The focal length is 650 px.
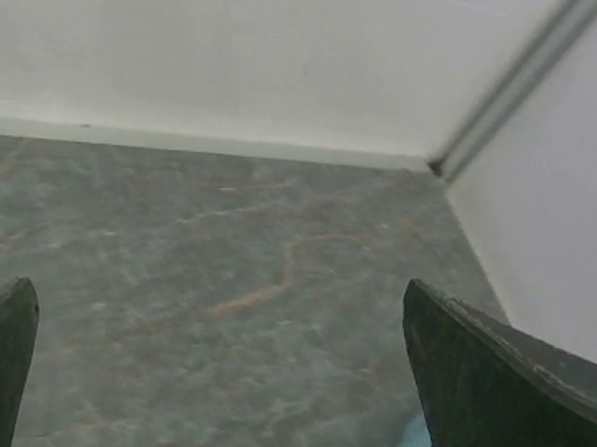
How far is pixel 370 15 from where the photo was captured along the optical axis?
1.843 ft

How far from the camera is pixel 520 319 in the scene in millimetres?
652

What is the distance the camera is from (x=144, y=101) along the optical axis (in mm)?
565

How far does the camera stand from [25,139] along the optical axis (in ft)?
1.671

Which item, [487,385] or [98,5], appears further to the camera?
[98,5]

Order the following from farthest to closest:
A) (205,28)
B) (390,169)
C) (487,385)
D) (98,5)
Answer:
(390,169)
(205,28)
(98,5)
(487,385)

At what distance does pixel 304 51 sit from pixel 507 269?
0.991ft

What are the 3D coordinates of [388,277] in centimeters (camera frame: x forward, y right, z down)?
(58.3, 7.8, 4.8)

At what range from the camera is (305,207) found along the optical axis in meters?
0.596

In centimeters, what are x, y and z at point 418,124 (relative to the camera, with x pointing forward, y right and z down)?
(69.8, 12.5, -10.5)

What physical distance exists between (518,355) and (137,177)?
1.541ft

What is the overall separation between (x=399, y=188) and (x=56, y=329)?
1.239 ft

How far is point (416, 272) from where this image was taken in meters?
0.603

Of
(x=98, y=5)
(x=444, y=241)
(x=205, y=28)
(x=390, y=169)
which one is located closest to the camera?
(x=98, y=5)

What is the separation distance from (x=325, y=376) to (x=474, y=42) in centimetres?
34.5

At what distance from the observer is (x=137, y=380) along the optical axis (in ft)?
1.400

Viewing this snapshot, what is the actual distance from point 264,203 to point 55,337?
0.745 ft

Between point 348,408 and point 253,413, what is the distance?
7.7cm

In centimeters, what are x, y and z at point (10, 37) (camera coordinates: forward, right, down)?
(47.5, -22.3, -14.5)

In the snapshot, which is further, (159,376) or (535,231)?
(535,231)

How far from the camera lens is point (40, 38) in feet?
1.588

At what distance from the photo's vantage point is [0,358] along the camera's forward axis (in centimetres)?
12.0

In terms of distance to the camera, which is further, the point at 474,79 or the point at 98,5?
the point at 474,79
